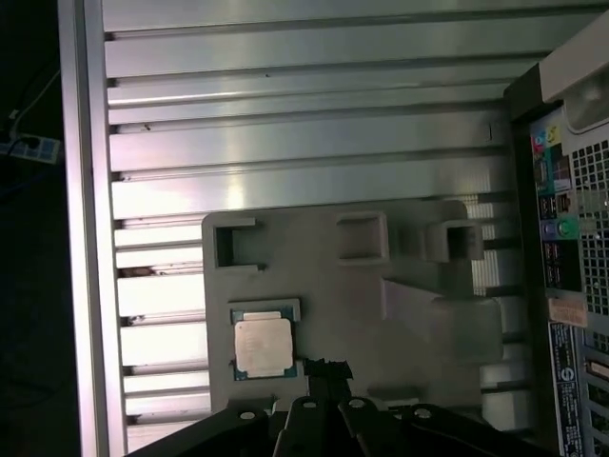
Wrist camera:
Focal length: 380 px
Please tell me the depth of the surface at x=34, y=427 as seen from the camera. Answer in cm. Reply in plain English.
Around 108.8 centimetres.
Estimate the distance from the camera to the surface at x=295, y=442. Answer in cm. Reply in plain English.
I'd say 9.0 centimetres.
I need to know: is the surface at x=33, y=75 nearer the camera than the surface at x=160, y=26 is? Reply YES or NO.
NO
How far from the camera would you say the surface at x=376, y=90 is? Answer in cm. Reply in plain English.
Depth: 31.7 centimetres.
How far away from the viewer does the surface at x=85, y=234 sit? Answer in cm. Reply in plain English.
Somewhere near 30.6 centimetres.
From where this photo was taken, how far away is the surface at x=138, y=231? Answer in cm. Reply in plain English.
Approximately 30.8 centimetres.
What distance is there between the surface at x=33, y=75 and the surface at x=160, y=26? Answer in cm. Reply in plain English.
Roughly 111.2 centimetres.
